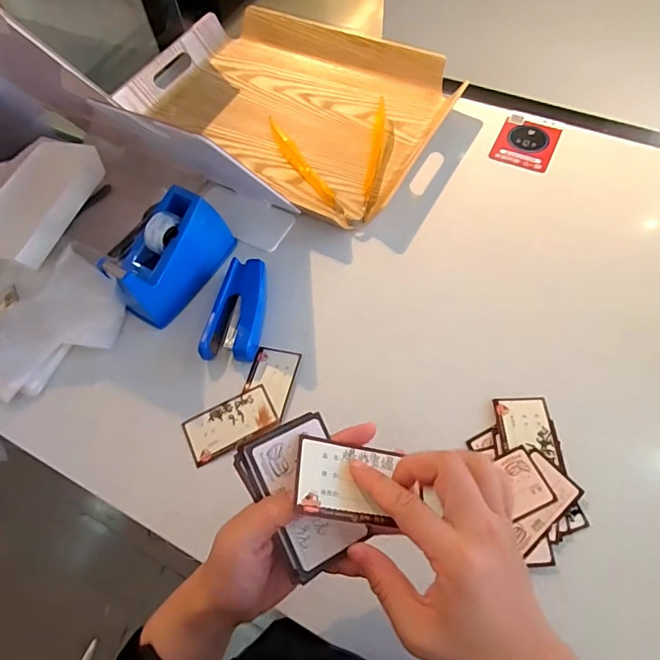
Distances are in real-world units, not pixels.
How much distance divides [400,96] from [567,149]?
23.9 centimetres

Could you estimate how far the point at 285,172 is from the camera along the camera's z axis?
1.985 feet

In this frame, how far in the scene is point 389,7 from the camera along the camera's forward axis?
178.6 centimetres

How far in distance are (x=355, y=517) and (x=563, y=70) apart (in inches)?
80.27

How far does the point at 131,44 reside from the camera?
0.735m

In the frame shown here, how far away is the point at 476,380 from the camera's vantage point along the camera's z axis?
1.506ft

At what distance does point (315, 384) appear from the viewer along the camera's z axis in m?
0.471

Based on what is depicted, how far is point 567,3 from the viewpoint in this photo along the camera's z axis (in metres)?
1.616

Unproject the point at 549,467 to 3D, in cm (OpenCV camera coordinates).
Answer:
(19.5, 12.3, 40.8)

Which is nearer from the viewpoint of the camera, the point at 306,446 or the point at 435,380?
the point at 306,446

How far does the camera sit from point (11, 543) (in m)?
1.273

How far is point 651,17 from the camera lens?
151.2 cm

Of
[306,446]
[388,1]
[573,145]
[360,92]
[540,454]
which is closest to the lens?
[306,446]

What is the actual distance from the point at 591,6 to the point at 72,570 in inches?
97.12

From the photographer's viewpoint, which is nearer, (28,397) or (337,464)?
(337,464)

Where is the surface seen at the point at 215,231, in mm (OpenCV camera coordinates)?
(-130, -112, 519)

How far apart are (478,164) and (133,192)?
0.466 m

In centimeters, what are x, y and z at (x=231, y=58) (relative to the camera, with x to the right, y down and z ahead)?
(-15.5, -42.8, 72.3)

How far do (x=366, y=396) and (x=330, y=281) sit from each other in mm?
144

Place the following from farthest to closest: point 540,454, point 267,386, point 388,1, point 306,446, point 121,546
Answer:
1. point 388,1
2. point 121,546
3. point 267,386
4. point 540,454
5. point 306,446

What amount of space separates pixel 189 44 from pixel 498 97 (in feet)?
5.413

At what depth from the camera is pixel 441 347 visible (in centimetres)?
48.5

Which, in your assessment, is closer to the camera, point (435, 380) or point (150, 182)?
point (435, 380)
